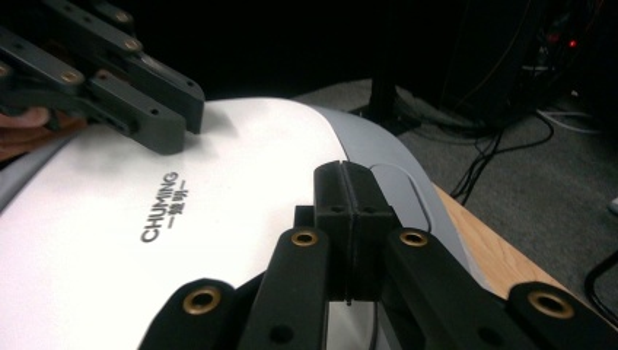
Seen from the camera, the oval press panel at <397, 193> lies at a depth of 13.4 cm.
